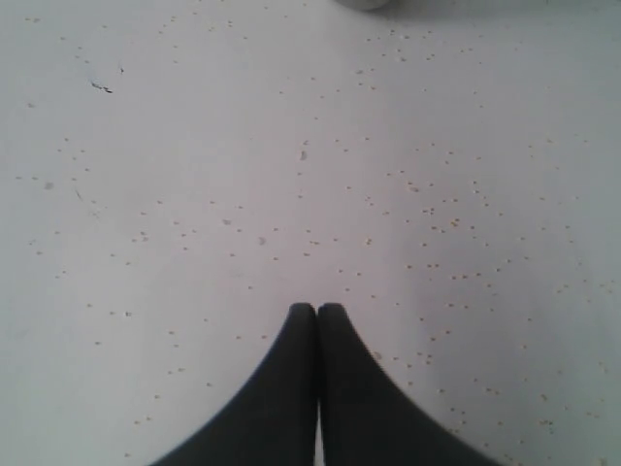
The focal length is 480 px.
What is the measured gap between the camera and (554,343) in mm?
275

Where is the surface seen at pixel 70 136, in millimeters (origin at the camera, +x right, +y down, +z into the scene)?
(-143, -45, 287)

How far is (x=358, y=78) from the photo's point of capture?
1.022 feet

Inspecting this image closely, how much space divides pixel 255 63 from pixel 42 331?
0.199m

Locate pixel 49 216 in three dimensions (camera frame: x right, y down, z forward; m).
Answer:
(-0.147, 0.003, 0.274)

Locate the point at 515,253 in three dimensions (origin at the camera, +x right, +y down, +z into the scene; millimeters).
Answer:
(123, 25, 287)

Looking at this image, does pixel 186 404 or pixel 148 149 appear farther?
pixel 148 149

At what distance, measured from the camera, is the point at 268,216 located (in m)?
0.283

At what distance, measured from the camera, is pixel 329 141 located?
29.8cm

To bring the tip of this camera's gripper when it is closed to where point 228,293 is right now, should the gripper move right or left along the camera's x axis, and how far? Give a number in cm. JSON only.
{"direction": "left", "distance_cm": 4.7}

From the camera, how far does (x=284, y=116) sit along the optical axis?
11.84 inches

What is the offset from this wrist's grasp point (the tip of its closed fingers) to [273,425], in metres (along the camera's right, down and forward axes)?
(-0.007, -0.002, -0.052)

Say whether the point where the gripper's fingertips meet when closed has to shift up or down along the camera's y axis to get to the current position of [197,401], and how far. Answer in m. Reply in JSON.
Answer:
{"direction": "down", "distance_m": 0.068}

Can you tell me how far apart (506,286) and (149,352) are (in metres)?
0.205

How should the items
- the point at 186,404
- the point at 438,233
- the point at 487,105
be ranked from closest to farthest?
1. the point at 186,404
2. the point at 438,233
3. the point at 487,105

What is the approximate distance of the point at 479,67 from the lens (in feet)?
1.050

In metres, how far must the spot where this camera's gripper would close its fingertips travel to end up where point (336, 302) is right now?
0.155

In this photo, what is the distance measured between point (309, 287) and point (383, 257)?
48 millimetres

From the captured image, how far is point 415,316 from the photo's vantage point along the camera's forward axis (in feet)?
0.898

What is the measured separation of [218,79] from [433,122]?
140mm

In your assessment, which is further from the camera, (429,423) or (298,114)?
(298,114)

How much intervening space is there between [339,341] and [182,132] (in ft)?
0.747

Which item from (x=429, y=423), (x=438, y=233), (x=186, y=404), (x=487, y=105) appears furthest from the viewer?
(x=487, y=105)

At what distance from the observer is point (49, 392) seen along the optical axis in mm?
250

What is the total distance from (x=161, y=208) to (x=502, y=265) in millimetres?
204

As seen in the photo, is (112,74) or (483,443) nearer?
(483,443)

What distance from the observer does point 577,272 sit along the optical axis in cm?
28.7
